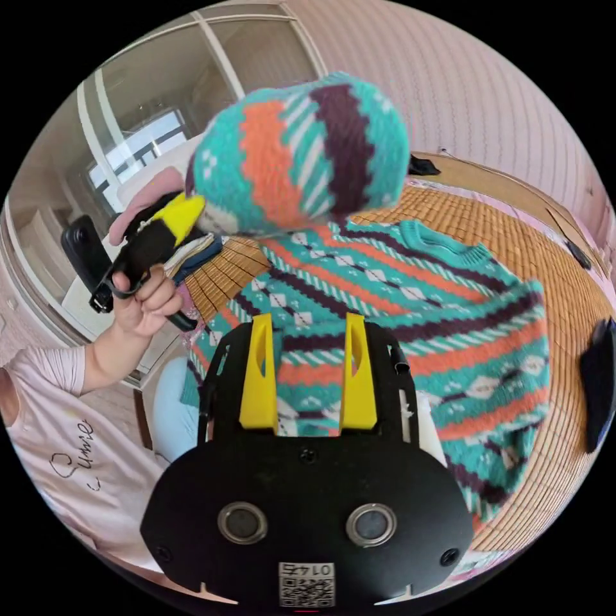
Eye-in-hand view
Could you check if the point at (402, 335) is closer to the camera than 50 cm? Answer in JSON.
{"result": true}
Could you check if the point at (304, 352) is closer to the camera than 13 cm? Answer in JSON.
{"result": false}
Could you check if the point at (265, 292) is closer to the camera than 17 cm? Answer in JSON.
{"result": false}
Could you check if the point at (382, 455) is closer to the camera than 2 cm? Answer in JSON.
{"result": false}
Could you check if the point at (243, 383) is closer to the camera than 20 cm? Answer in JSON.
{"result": true}
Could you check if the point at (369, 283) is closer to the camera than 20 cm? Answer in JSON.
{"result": false}
